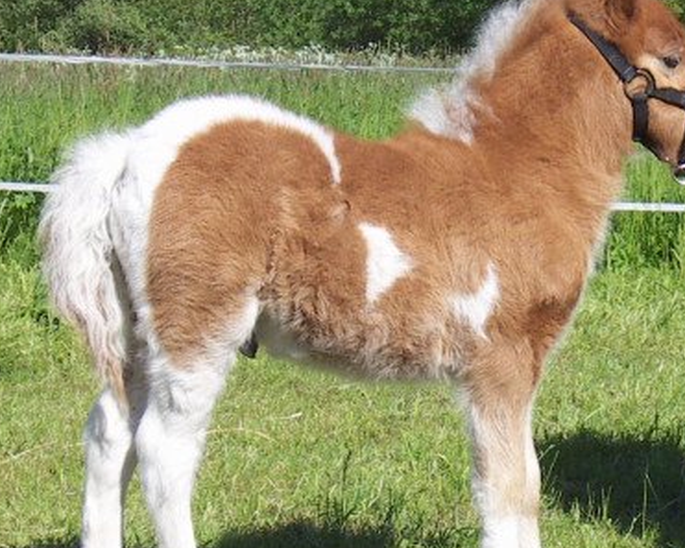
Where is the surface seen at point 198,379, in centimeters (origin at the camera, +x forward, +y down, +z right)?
(332, 25, -34)

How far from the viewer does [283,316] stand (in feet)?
11.1

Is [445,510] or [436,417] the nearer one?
[445,510]

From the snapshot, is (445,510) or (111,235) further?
(445,510)

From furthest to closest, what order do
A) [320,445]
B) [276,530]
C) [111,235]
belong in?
[320,445]
[276,530]
[111,235]

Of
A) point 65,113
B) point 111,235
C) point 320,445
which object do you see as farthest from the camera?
point 65,113

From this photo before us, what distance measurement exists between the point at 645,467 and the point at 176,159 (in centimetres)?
269

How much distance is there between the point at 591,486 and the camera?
5106 millimetres

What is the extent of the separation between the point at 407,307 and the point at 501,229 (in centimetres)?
33

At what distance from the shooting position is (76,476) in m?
5.22

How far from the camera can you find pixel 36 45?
4684 cm

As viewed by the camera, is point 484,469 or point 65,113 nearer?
point 484,469

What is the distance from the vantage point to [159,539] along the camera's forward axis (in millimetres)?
3351

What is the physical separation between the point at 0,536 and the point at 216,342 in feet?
5.27

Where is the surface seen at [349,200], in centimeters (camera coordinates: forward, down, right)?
(340, -18, 2)

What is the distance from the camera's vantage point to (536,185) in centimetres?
360

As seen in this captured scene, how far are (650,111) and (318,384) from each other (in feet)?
10.1

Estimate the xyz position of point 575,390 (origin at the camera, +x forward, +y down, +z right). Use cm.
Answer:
(639, 53, 106)

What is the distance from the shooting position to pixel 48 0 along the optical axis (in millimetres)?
48089

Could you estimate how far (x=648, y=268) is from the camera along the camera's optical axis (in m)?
8.37

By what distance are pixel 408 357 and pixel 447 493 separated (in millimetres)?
1590

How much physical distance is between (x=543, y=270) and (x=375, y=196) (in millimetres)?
457

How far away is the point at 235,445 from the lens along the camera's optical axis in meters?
5.60
